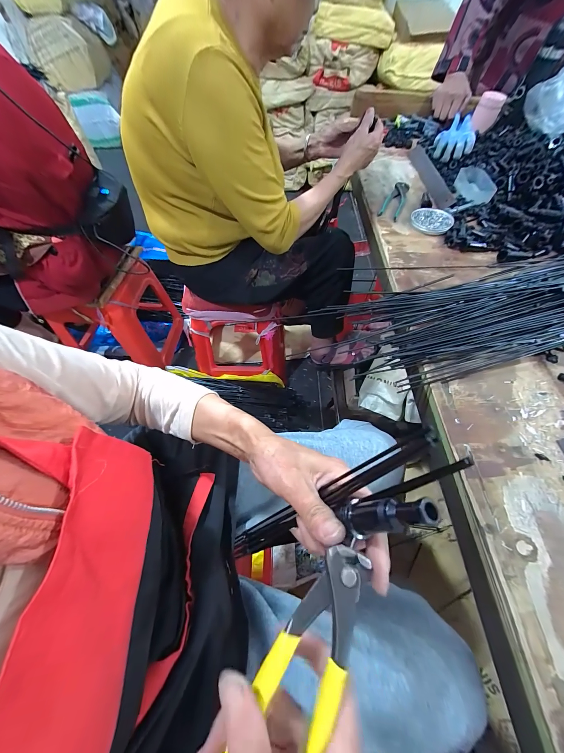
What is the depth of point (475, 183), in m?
0.650
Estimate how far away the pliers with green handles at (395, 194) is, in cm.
63.6
